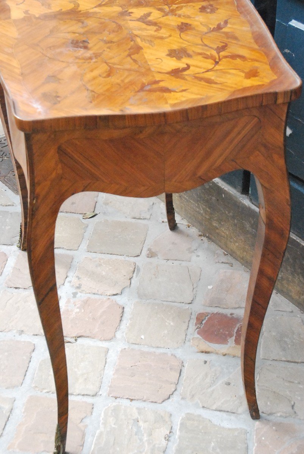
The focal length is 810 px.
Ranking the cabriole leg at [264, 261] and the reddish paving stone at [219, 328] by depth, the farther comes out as the reddish paving stone.
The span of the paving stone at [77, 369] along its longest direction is 16cm.
